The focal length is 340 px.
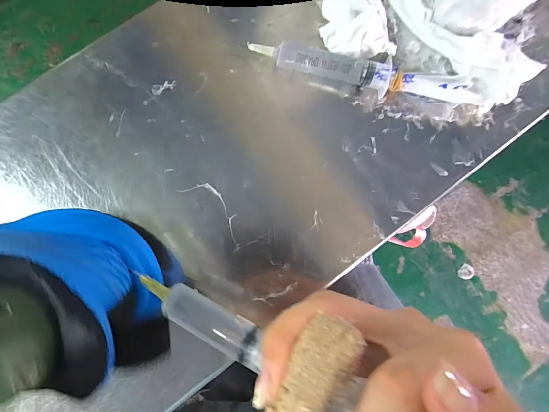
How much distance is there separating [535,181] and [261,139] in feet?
3.45

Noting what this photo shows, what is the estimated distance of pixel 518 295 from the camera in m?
1.02

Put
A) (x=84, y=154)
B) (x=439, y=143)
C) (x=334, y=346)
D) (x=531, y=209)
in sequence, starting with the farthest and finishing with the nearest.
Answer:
(x=531, y=209)
(x=439, y=143)
(x=84, y=154)
(x=334, y=346)

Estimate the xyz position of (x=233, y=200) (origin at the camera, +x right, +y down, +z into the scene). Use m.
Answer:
(-0.028, -0.004, 0.229)

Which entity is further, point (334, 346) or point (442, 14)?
point (442, 14)

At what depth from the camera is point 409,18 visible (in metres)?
0.24

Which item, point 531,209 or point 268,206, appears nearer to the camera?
point 268,206

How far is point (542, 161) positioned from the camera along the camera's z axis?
3.307 feet

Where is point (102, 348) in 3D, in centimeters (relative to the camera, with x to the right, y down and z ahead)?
(-5.7, 4.7, 10.7)

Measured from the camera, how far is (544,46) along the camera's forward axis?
10.56 inches

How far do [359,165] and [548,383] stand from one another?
4.009ft

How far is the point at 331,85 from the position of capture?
0.25 m

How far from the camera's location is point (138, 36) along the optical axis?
23.7cm

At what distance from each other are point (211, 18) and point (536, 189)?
1082 mm

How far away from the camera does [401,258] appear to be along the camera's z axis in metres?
0.99

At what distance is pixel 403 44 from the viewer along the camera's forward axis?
25.1 centimetres

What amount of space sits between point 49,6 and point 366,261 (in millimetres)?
418

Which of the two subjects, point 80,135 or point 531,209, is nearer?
point 80,135

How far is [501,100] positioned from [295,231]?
16.2 cm

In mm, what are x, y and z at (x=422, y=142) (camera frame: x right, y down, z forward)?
(102, -45, 247)

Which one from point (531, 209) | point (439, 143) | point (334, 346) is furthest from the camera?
point (531, 209)

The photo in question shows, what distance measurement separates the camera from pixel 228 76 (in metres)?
0.24

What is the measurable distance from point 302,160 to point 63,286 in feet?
0.54
